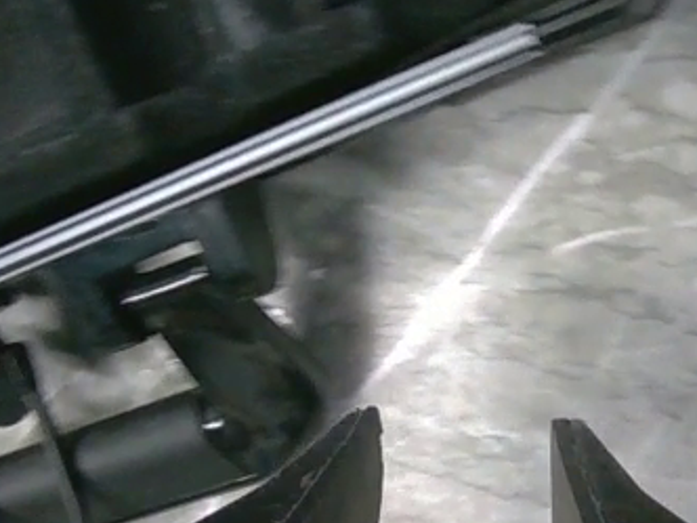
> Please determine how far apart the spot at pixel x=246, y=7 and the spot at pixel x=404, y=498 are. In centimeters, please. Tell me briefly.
Approximately 10.8 centimeters.
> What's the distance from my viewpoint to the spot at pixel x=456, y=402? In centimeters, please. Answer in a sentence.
It's roughly 19.5 centimeters from the lens.
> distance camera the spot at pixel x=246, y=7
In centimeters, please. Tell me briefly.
Maybe 17.2 centimeters.
